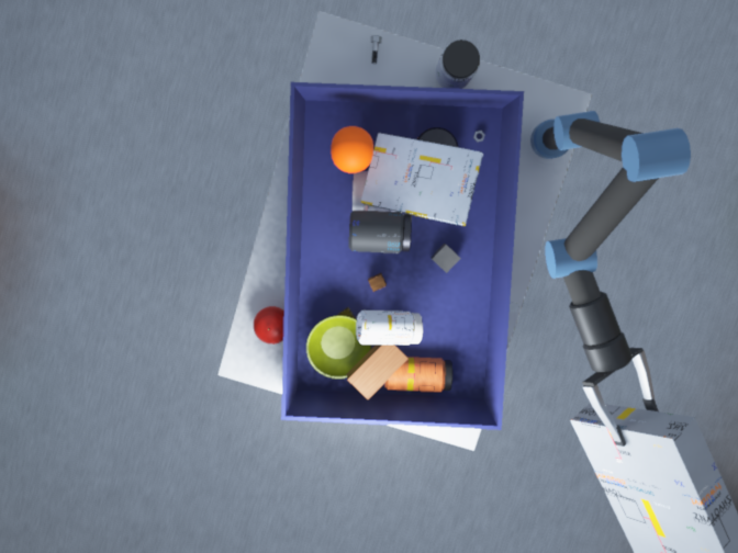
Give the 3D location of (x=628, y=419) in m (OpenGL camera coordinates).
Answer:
(0.402, -0.222, -1.035)

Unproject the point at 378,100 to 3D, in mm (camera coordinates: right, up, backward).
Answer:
(18, 336, -1276)

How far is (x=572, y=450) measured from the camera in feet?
6.608

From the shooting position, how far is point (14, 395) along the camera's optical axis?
202.6cm

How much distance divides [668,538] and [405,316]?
1.818ft

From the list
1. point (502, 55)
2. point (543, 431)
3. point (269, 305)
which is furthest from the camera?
point (543, 431)

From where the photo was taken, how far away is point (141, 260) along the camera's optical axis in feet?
6.464

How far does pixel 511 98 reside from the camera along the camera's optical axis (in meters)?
1.181

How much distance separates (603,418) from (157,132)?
1.468 meters

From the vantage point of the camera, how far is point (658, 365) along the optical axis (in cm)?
197.9

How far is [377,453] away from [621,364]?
1.159m

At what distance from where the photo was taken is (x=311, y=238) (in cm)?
134.6

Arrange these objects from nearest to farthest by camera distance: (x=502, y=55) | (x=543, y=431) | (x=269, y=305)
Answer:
(x=269, y=305) < (x=502, y=55) < (x=543, y=431)

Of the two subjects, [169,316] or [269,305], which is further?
[169,316]

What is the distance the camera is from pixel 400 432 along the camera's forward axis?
2.018 metres

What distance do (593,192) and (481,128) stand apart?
2.440 ft

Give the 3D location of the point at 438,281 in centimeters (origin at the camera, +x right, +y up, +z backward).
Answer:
(14.1, -1.0, -135.1)

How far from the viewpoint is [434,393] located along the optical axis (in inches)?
54.28

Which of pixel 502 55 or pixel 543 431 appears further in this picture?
pixel 543 431

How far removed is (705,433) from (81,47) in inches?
84.38

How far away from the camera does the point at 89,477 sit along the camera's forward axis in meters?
2.052

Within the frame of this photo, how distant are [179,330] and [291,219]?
0.949 metres
